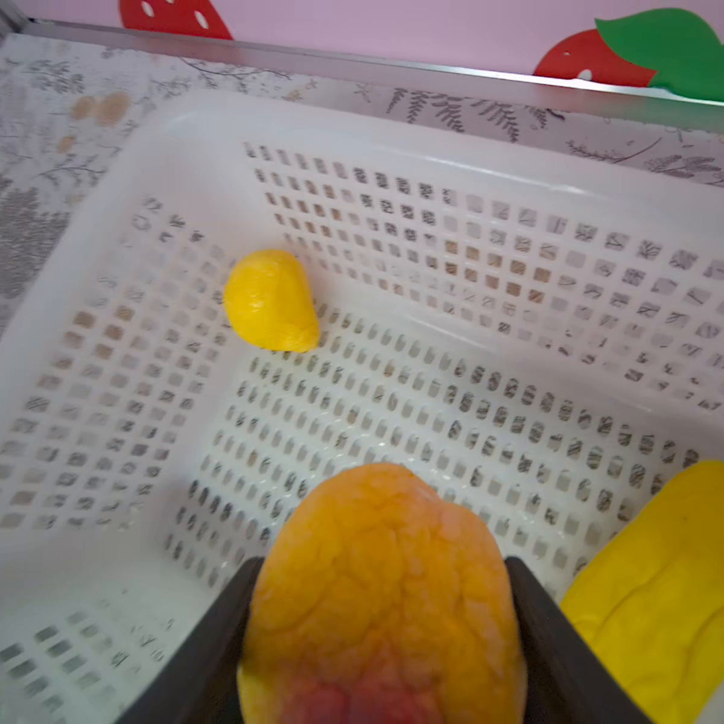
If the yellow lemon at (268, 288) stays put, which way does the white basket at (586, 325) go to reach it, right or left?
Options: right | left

left

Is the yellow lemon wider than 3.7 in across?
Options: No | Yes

No

